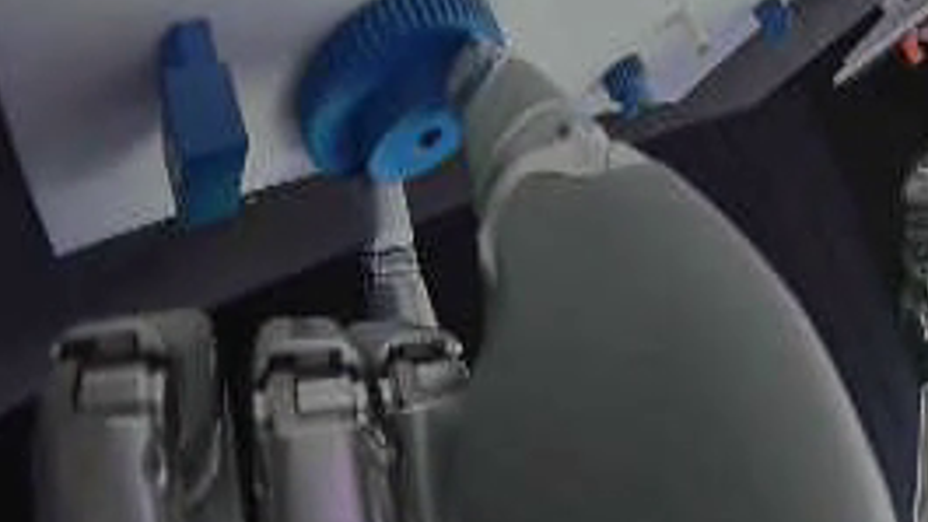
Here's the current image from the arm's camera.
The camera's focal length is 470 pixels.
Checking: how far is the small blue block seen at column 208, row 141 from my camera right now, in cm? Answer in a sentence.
Seen from the camera, the small blue block seen at column 208, row 141 lies at a depth of 7.0 centimeters.

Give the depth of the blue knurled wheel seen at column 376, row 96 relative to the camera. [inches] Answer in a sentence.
The camera is separated from the blue knurled wheel seen at column 376, row 96 by 4.4 inches.

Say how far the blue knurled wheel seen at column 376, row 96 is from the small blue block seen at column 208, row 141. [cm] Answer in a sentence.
As the crow flies, the blue knurled wheel seen at column 376, row 96 to the small blue block seen at column 208, row 141 is 4.8 centimeters.

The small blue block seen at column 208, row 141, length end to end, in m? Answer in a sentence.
Taking its longest dimension, the small blue block seen at column 208, row 141 measures about 0.032 meters.

